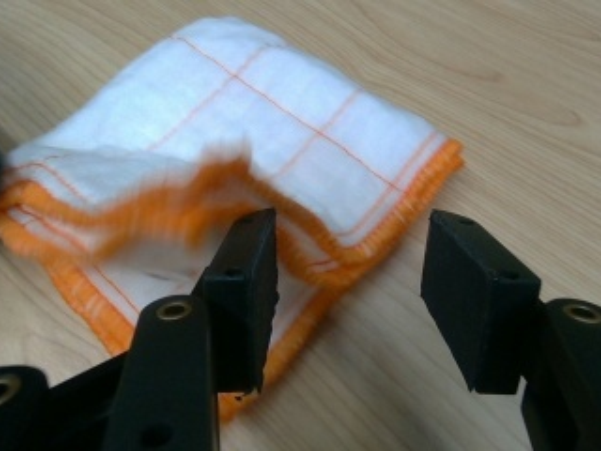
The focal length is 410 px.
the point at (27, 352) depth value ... 14.1 centimetres
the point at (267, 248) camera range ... 8.9 centimetres
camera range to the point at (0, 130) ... 19.3 centimetres
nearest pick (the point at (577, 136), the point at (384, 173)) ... the point at (384, 173)
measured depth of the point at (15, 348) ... 14.2 centimetres
